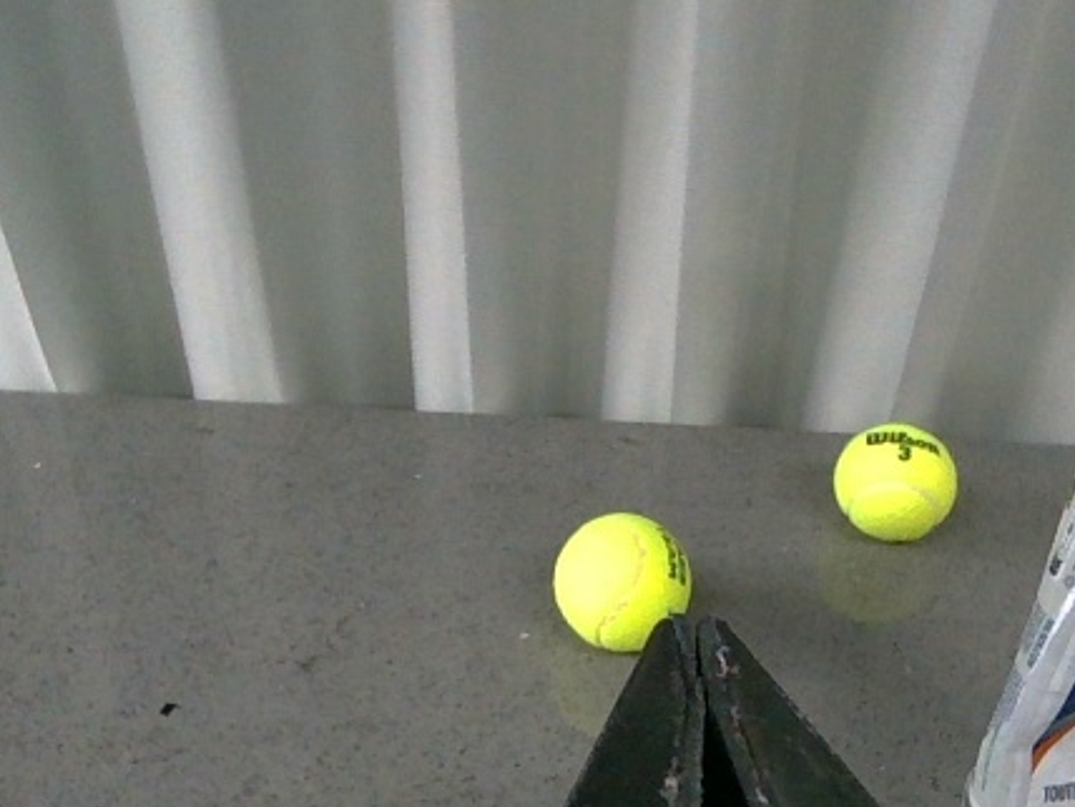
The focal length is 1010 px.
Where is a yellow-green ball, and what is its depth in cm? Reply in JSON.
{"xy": [895, 481], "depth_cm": 56.6}
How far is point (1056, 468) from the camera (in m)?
0.69
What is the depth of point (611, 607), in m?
0.47
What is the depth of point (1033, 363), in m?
0.70
